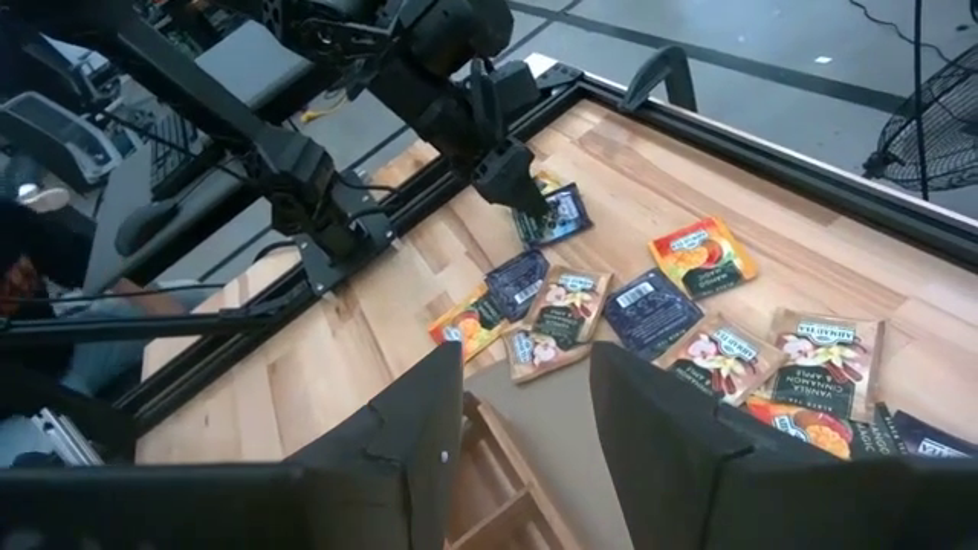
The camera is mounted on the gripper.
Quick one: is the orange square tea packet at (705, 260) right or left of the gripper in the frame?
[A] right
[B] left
[A] right
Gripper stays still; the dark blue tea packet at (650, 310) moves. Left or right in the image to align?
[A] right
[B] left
[B] left
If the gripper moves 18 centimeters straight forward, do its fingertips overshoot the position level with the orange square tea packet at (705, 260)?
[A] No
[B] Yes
[A] No
